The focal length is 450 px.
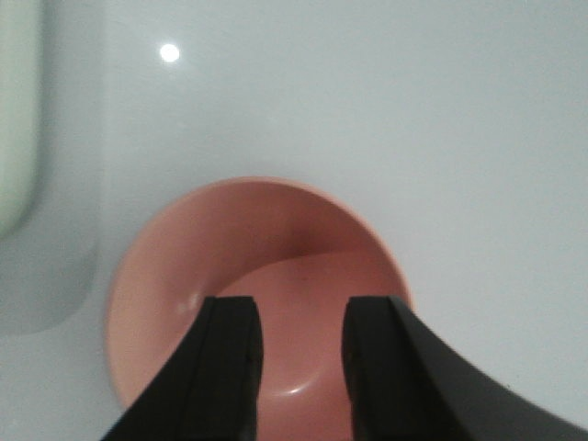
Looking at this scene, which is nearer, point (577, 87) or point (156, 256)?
point (156, 256)

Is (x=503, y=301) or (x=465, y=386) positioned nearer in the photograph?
(x=465, y=386)

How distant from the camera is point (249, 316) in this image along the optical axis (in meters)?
0.101

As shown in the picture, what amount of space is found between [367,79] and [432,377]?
22.8 centimetres

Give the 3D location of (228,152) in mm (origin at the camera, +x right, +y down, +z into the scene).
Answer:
(-37, -34, 267)

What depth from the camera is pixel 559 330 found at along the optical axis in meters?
0.253

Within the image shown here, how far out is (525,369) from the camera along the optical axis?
9.81 inches

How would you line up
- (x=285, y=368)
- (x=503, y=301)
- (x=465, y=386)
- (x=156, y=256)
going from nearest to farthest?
1. (x=465, y=386)
2. (x=156, y=256)
3. (x=285, y=368)
4. (x=503, y=301)

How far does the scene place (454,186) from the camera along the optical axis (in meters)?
0.266

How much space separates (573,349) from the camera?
251mm

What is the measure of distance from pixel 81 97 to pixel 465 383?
270 millimetres

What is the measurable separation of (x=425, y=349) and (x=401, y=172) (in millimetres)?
191

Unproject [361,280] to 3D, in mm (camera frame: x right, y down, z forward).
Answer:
(35, 36, 228)

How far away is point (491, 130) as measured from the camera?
272mm

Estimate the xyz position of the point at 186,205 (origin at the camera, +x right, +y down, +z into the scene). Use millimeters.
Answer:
(-48, -2, 208)

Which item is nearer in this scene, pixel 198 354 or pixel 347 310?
pixel 198 354

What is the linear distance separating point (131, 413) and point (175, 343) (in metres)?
0.164

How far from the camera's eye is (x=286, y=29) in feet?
0.926

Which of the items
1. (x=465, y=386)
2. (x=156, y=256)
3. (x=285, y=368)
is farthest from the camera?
(x=285, y=368)

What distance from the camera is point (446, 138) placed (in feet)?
0.889

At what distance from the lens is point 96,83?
27.7 centimetres

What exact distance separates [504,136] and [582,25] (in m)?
0.090

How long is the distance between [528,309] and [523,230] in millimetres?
44
